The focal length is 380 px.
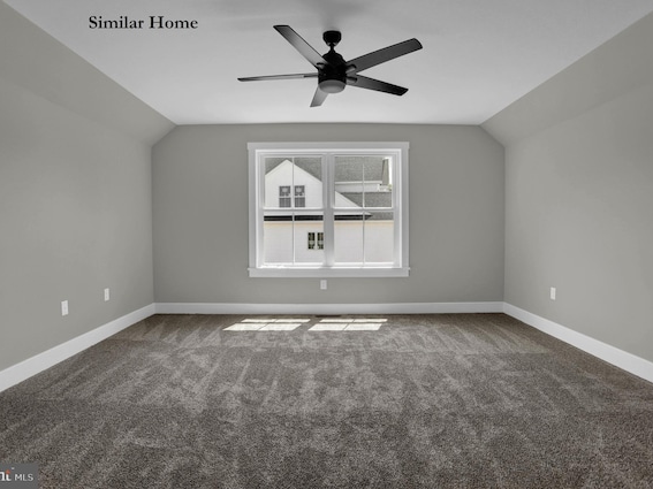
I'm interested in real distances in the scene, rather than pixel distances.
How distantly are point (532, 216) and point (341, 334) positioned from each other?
8.59 feet

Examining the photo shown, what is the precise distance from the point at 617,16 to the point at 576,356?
2.67m

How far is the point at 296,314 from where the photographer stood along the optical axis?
4954mm

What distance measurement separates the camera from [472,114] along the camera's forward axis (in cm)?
450

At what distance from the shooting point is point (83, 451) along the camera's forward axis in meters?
1.94

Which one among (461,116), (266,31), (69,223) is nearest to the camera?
(266,31)

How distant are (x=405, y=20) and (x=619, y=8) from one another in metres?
1.28

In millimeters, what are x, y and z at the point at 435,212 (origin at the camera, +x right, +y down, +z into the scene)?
(1446, -426, 4982)

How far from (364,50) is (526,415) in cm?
280

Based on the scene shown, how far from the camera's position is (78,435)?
82.5 inches

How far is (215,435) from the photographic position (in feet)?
6.83

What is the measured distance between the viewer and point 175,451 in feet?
6.35

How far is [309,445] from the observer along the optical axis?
1.98 meters

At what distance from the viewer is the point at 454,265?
197 inches

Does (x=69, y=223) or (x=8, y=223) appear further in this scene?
(x=69, y=223)

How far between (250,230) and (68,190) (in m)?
2.05

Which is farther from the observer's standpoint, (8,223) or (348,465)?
(8,223)

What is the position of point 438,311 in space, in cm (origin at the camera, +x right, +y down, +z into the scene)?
(149, 89, 501)

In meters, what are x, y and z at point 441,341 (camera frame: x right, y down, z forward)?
(1.17, 0.98, 3.84)

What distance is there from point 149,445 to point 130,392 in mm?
795

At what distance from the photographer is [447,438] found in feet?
6.71

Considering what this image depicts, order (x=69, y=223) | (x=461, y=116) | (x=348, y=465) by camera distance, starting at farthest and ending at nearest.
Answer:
1. (x=461, y=116)
2. (x=69, y=223)
3. (x=348, y=465)

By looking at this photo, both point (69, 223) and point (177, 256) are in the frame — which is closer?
point (69, 223)
